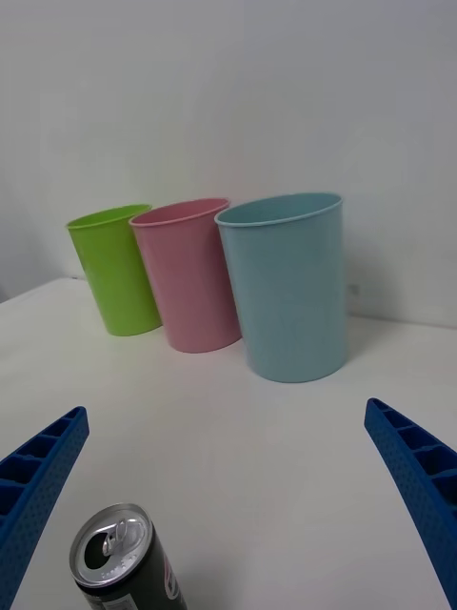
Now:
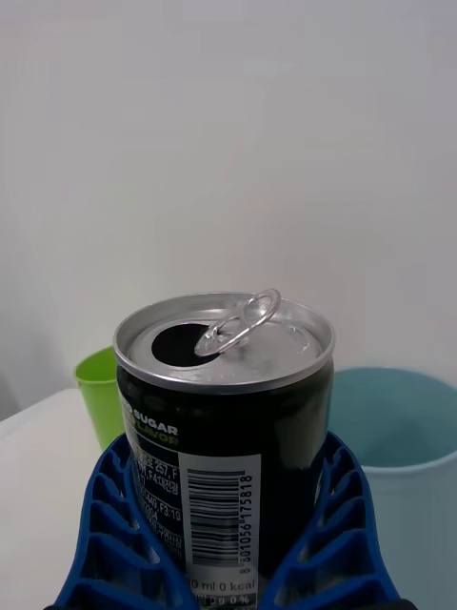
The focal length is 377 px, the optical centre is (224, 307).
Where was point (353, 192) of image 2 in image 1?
[281, 54]
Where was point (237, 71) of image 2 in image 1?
out of view
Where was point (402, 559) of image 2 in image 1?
[291, 291]
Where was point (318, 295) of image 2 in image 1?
[258, 149]
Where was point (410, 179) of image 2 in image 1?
[321, 39]
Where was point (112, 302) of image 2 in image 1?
[96, 182]
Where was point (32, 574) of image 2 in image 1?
[47, 369]
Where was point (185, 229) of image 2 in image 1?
[154, 103]
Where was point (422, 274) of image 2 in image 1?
[330, 120]
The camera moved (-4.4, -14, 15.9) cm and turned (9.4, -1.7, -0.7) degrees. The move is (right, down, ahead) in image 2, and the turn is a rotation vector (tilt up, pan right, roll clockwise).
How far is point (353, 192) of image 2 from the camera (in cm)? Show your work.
Same point in image 1: (281, 54)
Lens distortion: too large to triangulate
Depth ≈ 42.1 cm
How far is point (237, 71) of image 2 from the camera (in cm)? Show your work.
Same point in image 1: out of view, so can't triangulate
Depth ≈ 46.8 cm
